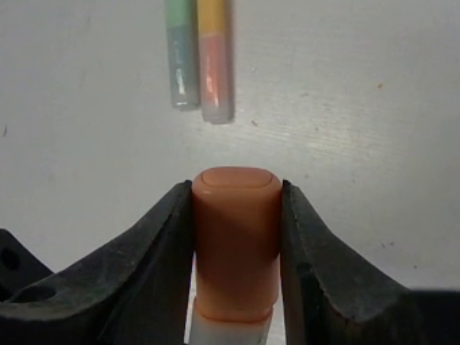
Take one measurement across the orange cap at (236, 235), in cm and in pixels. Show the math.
Real size ≈ 4.4 cm
Endpoints: (236, 168), (236, 321)
Apparent size = 321 − 168 = 153 px
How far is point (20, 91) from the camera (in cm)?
54.8
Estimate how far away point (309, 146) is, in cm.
42.8
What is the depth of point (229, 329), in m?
0.15
